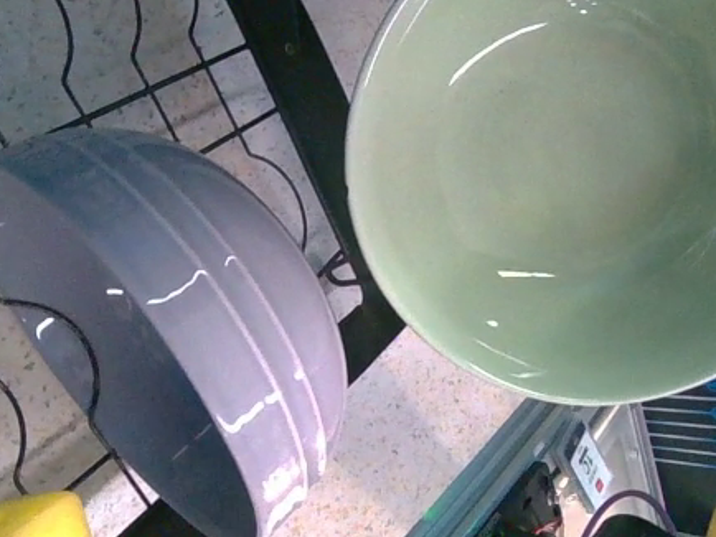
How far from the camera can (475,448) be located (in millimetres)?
506

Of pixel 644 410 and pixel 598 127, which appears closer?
pixel 598 127

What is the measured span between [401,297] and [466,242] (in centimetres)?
3.7

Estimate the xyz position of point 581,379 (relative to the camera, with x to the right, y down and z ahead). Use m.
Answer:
(0.074, 0.037, 0.208)

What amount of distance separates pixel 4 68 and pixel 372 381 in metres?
0.270

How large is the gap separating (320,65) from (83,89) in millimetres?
113

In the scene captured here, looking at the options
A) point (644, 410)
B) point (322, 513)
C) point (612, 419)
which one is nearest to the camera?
point (322, 513)

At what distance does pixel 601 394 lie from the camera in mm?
203

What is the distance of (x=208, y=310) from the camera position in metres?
0.161

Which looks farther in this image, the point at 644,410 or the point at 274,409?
the point at 644,410

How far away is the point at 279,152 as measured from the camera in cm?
39.2

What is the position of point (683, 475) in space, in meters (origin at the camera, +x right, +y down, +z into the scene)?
(0.384, 0.244, 0.726)

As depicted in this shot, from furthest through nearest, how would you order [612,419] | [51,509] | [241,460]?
[612,419]
[241,460]
[51,509]

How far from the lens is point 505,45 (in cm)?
21.1

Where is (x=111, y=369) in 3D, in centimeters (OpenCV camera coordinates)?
(-10.5, 4.4, 27.8)

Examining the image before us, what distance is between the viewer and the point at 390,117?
7.84 inches

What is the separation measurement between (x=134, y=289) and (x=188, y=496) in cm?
13.2

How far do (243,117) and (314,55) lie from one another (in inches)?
2.79

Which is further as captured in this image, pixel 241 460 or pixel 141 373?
pixel 141 373

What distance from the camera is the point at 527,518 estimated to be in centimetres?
53.6

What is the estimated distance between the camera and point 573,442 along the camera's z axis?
23.35 inches

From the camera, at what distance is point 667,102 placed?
21.0cm
